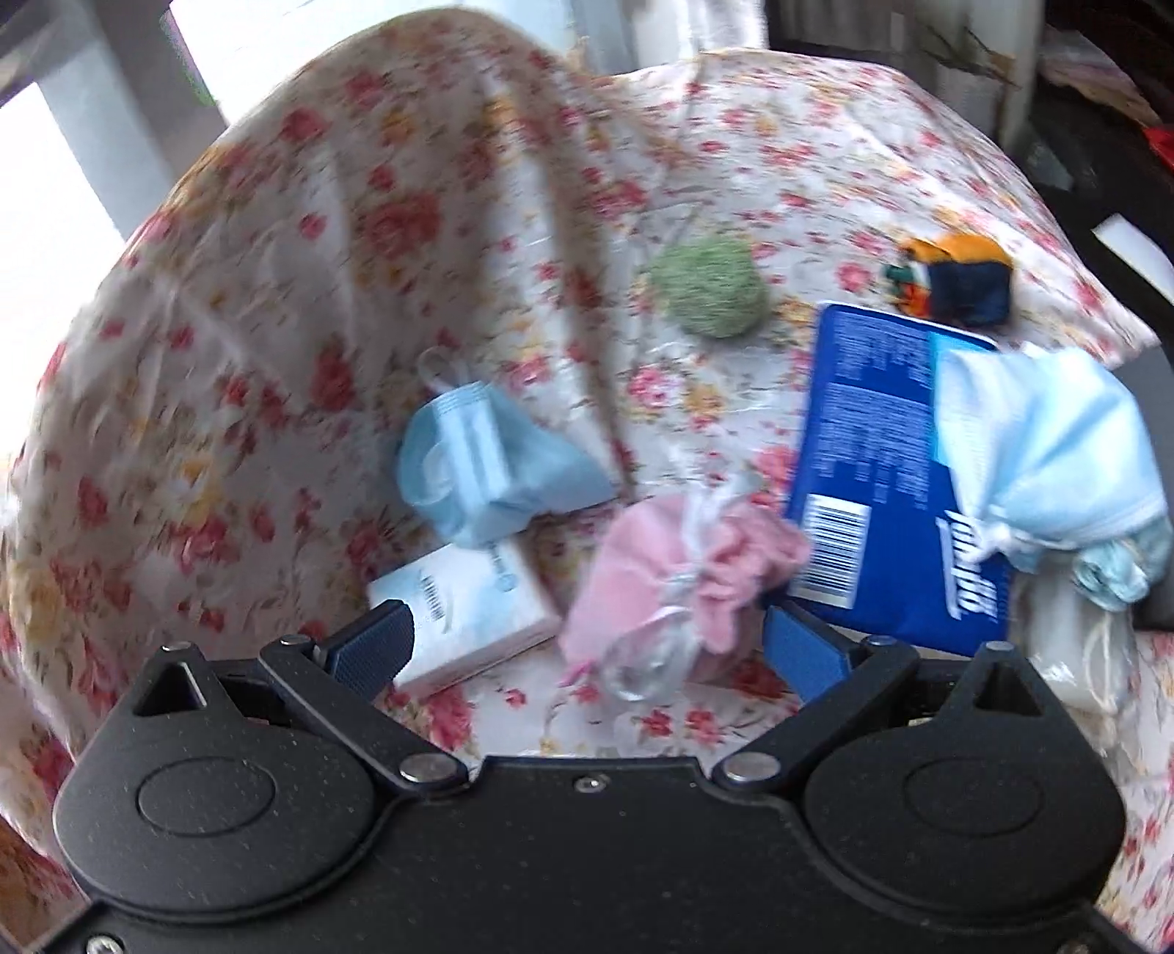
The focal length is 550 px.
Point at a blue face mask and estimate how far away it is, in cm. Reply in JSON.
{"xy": [478, 468], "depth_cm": 20.5}
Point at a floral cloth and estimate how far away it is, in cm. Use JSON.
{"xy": [438, 183], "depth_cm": 24.8}
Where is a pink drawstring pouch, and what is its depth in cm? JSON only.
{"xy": [662, 610], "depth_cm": 12.7}
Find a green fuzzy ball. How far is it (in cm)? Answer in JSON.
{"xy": [706, 282], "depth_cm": 26.2}
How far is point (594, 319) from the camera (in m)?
0.30
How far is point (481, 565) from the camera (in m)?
0.21
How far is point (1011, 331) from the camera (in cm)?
26.1
